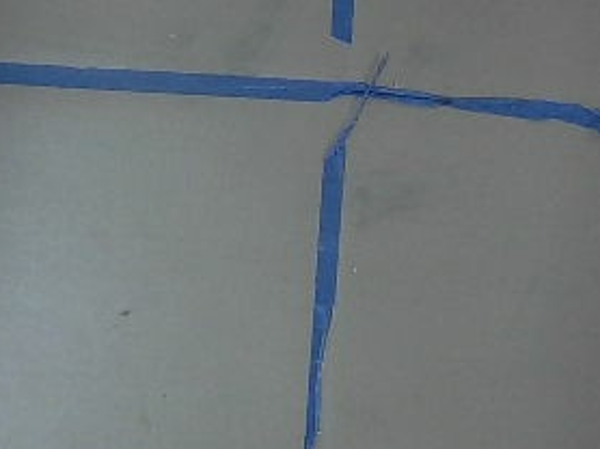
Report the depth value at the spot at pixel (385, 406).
49 cm
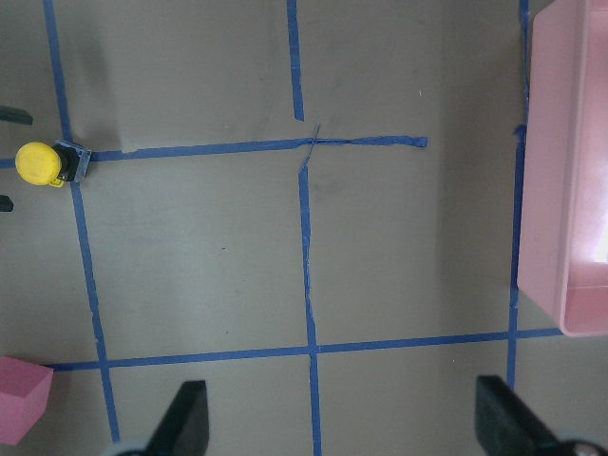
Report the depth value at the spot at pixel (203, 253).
49 cm
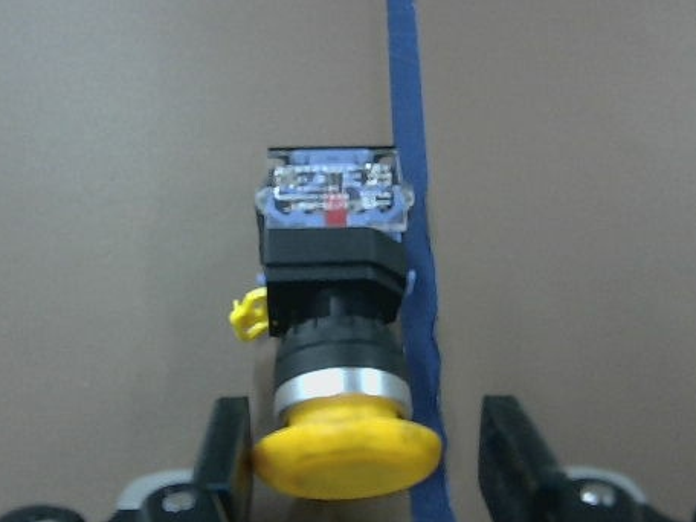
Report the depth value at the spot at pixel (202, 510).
11 cm
